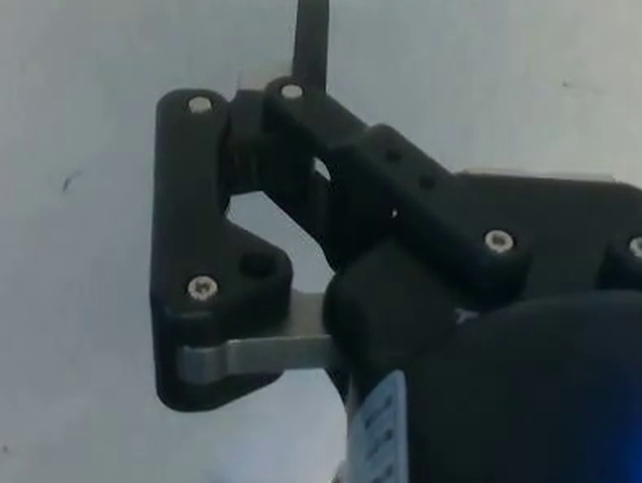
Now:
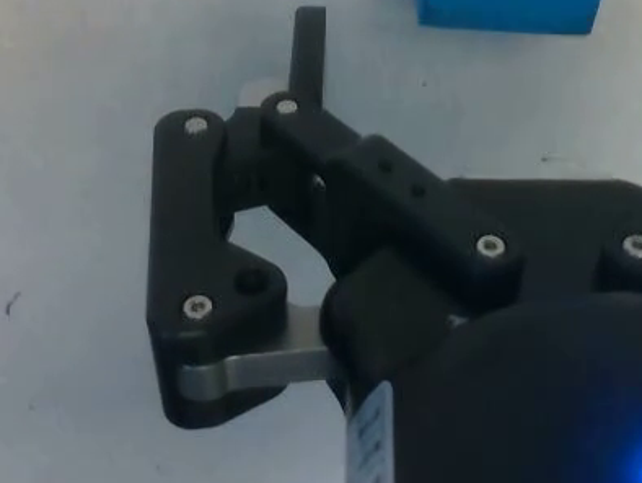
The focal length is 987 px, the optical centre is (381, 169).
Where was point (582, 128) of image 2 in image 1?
[602, 57]
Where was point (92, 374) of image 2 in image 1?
[132, 252]
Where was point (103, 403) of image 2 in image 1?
[138, 282]
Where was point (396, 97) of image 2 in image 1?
[447, 12]
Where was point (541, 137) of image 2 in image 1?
[566, 63]
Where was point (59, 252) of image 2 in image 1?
[126, 129]
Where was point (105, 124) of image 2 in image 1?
[188, 11]
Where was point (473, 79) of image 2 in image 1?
[515, 2]
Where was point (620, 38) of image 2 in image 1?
out of view
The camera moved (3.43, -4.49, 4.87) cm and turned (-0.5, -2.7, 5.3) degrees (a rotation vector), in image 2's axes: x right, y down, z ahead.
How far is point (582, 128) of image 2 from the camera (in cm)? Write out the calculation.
In image 1: (602, 57)
Lens distortion: small
Without the rotation = (602, 57) rotated by (0.5, 2.7, -5.3) degrees = (640, 25)
Shift in y = 25 − 128 = -103 px
Pixels from centre = 25 − 169 = -144 px
Depth = (focal length × move down − pixels from centre × move ahead) ÷ shift = (987 × (-4.49) − (-144) × 4.87) ÷ (-103) = (-4431.63 − (-701.28)) ÷ (-103) = -3730.35 ÷ (-103) = 36.2 cm
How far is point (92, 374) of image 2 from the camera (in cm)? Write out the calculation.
In image 1: (132, 252)
Lens distortion: small
Without the rotation = (132, 252) rotated by (0.5, 2.7, -5.3) degrees = (189, 263)
Shift in y = 263 − 374 = -111 px
Pixels from centre = 263 − 169 = 94 px
Depth = (focal length × move down − pixels from centre × move ahead) ÷ shift = (987 × (-4.49) − 94 × 4.87) ÷ (-111) = (-4431.63 − 457.78) ÷ (-111) = -4889.41 ÷ (-111) = 44.0 cm
